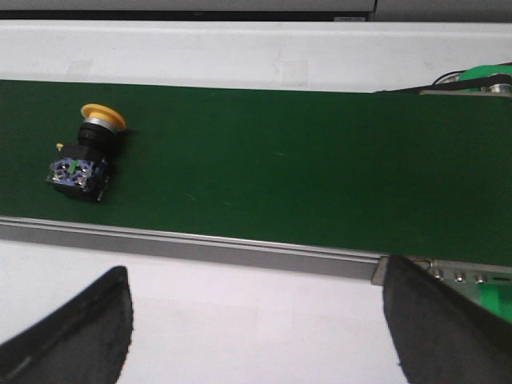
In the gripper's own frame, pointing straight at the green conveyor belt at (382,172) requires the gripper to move down.
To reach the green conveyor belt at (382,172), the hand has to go right.
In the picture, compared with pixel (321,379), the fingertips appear higher.
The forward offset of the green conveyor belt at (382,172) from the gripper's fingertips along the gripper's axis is 205 millimetres.
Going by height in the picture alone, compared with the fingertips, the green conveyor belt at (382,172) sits higher.
